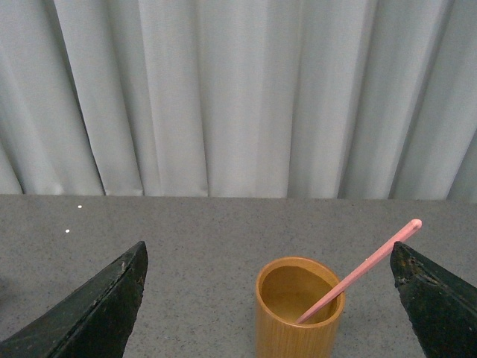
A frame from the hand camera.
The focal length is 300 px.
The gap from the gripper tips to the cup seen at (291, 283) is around 24.4 cm.
